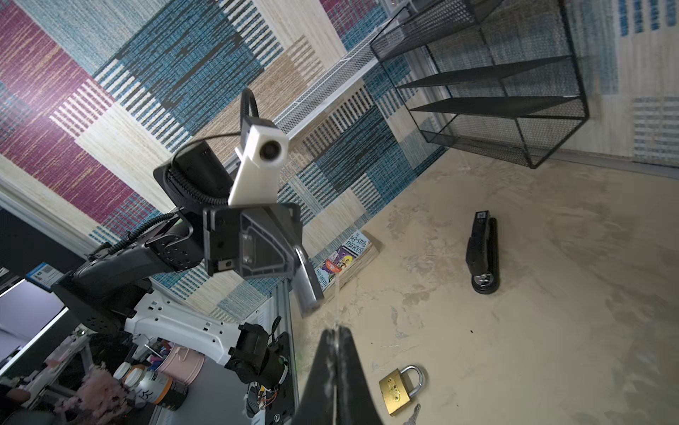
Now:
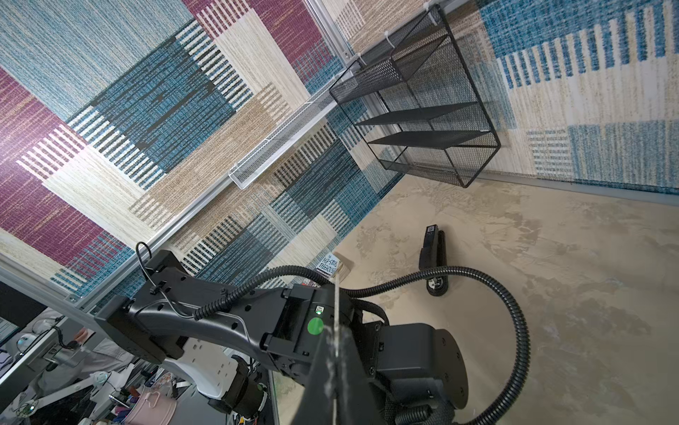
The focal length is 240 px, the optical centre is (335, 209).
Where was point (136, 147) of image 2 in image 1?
[162, 106]
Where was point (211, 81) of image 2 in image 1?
[238, 32]
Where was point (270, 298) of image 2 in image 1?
moved
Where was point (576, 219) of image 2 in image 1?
out of view
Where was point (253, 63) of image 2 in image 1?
[284, 11]
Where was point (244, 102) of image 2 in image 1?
[274, 59]
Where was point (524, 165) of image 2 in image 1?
[617, 143]
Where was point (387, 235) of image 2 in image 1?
[424, 217]
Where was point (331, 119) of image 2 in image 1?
[369, 81]
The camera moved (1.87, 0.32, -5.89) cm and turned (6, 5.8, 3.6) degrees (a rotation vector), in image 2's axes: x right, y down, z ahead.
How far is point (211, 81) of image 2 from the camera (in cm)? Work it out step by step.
In image 1: (238, 32)
Lens distortion: small, but non-square pixels can throw off triangulation
Estimated depth ~ 65.9 cm
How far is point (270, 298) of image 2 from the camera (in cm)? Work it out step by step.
In image 1: it moved, so can't triangulate
Estimated depth ~ 24.3 cm
